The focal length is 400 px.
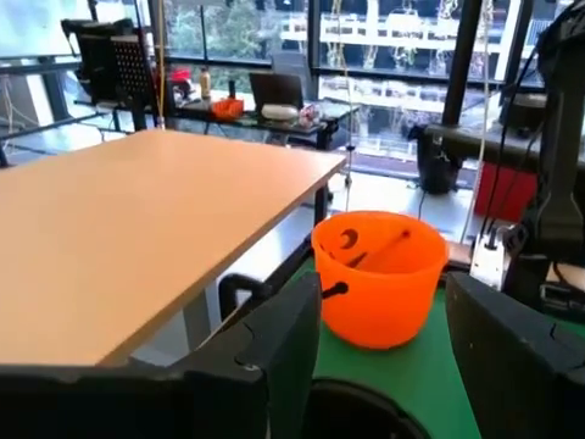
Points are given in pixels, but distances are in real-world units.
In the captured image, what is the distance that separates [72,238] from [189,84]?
2.102 metres

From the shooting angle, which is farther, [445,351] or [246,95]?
[246,95]

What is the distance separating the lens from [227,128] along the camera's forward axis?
2151 millimetres

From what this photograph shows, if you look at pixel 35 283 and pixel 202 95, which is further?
pixel 202 95

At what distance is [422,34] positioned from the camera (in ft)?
9.673

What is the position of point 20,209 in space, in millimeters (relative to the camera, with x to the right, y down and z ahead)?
(-536, -20, 835)

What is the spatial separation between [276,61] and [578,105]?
3086mm

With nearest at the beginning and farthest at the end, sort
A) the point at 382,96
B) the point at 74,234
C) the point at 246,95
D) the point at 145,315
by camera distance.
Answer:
the point at 145,315 < the point at 74,234 < the point at 246,95 < the point at 382,96

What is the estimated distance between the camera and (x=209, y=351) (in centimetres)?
6.6

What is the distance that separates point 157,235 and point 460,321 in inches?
27.74

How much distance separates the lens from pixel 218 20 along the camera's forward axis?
11.282 feet

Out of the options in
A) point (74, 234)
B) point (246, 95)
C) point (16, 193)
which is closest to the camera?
point (74, 234)

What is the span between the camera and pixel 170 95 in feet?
7.194

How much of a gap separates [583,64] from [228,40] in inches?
134.77

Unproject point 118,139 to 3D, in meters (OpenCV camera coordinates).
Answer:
(-0.539, -0.250, 1.294)

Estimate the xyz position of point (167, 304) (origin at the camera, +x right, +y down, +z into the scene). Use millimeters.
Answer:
(-171, 117, 563)

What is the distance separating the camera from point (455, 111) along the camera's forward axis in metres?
1.031

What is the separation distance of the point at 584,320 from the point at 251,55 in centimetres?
341.8

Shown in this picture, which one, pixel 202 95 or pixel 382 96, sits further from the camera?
pixel 382 96

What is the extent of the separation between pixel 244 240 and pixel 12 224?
1.401ft

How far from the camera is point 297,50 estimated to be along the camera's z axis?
3.317m

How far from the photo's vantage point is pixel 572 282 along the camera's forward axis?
1.993 ft

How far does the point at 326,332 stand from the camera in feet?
1.753
